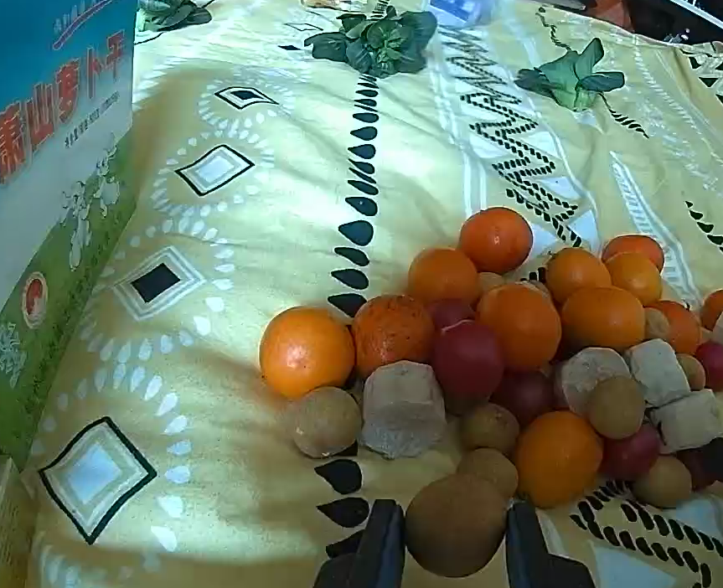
[request] How far is the leafy greens seen at (379,43) beyond the point at (664,384) as seen from the camera? Answer in a sentence.
[reply] From the viewpoint, the leafy greens seen at (379,43) are farther than the point at (664,384) by approximately 11.2 in.
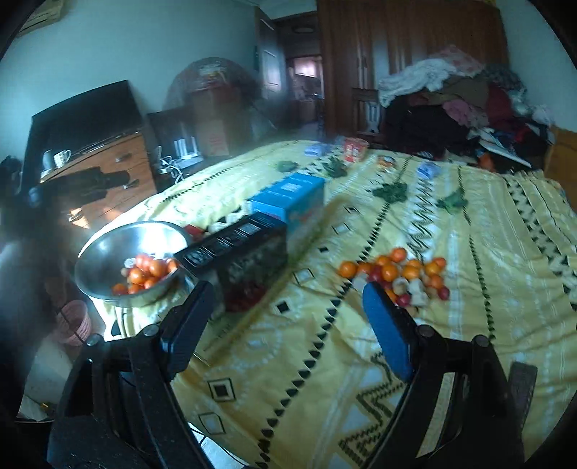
[request] How far is the point at (214,96) beyond the steel bowl seen at (104,249) as seen from the camera? Answer in a sentence.
[reply] From the viewpoint, the point at (214,96) is farther than the steel bowl seen at (104,249) by approximately 43.5 in.
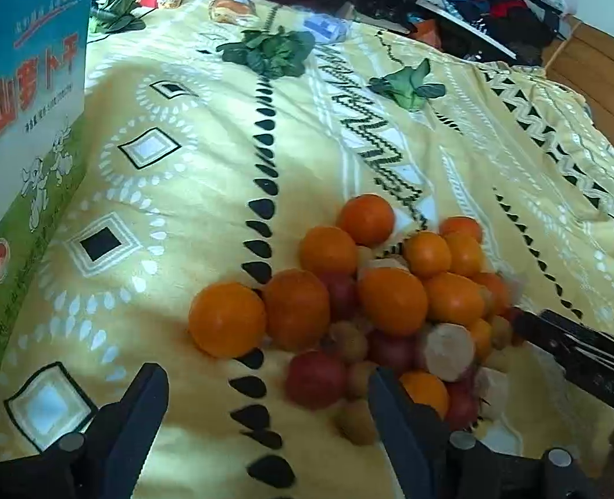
[request] How far is the point at (540,147) beyond the yellow patterned cloth seen at (180,217) as seen from the camera? Answer in a sentence.
[reply] From the viewpoint, the point at (540,147) is farther than the yellow patterned cloth seen at (180,217) by approximately 16.9 in.
